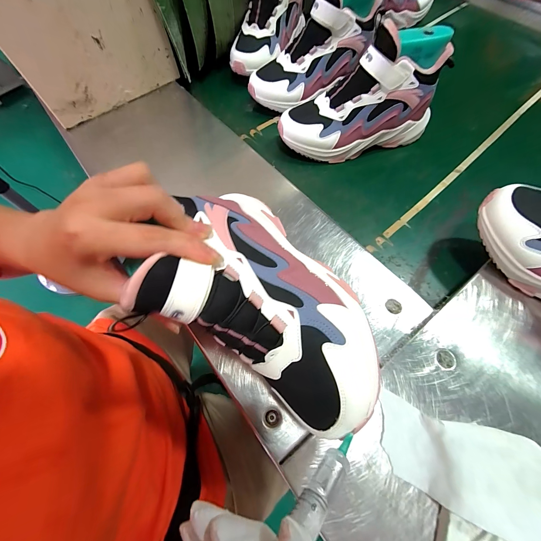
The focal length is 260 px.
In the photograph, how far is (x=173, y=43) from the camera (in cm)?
44.3

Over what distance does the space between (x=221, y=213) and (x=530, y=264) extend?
1.103 ft

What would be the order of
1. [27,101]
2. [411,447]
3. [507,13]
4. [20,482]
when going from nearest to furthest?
[20,482] → [411,447] → [507,13] → [27,101]

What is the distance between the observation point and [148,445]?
1.002ft

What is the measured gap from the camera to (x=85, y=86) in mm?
438

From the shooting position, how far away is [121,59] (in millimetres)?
446

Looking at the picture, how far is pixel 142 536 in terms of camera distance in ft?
0.913

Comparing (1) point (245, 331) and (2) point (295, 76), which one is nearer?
(1) point (245, 331)

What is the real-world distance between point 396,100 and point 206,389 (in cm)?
61.1

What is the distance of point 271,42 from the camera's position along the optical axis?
1.691 ft

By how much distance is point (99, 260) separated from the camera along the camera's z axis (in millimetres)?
169

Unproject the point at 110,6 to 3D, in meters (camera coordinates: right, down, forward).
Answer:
(-0.246, -0.404, 0.394)

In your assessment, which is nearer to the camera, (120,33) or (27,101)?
(120,33)

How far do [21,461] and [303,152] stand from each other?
0.474 meters

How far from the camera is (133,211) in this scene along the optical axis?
0.547ft

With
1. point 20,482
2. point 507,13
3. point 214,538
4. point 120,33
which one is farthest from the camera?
point 507,13

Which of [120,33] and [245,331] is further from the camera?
[120,33]

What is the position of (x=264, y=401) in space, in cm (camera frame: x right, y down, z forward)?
(-0.7, 13.5, 26.5)

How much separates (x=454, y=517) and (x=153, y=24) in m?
0.745

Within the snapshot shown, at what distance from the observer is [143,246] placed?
0.540 feet

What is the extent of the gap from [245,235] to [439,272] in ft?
0.940

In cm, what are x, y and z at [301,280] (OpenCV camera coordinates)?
(2.6, 0.9, 21.9)

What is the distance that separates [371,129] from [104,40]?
1.494 ft
